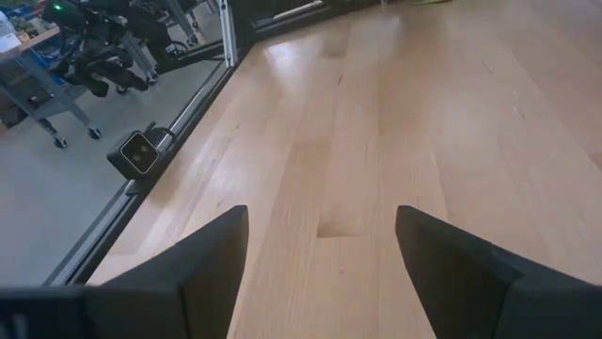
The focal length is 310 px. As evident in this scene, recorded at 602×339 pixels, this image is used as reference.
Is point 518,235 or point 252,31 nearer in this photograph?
point 518,235

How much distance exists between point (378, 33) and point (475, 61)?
19.7 cm

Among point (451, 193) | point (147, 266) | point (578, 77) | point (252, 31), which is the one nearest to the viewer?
point (147, 266)

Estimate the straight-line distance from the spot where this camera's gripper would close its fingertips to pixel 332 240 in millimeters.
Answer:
123

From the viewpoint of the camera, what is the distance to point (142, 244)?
30.3 centimetres

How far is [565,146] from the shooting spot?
0.21 meters

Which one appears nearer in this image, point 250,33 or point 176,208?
point 176,208

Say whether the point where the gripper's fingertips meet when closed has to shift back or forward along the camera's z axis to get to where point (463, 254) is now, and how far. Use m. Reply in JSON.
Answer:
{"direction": "back", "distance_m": 0.038}

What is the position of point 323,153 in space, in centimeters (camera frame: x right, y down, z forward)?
(2.3, -1.5, 30.7)

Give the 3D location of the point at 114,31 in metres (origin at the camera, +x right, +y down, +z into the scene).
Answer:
(-0.450, -0.331, 0.732)

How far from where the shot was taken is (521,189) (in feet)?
0.66

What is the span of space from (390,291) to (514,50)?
0.30m

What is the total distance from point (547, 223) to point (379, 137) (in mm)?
149

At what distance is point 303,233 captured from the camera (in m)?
0.24

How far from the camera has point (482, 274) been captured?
2.58 inches

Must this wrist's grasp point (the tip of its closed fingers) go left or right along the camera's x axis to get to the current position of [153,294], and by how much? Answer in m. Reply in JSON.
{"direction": "left", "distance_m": 0.034}

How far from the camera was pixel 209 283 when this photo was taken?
0.07m

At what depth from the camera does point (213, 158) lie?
37.8 cm

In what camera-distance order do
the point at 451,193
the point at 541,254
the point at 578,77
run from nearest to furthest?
1. the point at 541,254
2. the point at 451,193
3. the point at 578,77

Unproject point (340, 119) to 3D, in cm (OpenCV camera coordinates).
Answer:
(4.6, -5.5, 34.3)

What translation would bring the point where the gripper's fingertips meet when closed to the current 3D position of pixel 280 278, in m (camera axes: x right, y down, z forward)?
(-0.024, 0.060, 0.109)

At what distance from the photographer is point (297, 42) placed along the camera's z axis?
596 mm

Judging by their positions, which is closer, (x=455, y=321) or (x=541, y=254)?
(x=455, y=321)

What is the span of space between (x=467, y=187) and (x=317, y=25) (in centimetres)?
52.3

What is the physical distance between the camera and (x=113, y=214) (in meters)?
0.36
